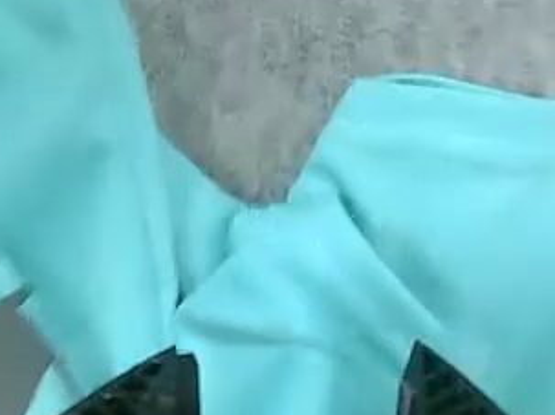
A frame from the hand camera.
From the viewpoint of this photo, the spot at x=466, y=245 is 195 mm away.
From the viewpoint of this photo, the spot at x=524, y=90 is 195 mm away.
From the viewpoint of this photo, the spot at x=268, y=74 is 187 mm away.
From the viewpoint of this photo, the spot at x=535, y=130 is 196 mm away.
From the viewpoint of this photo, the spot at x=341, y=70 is 188 mm away.
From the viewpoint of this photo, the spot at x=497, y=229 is 196 mm away.
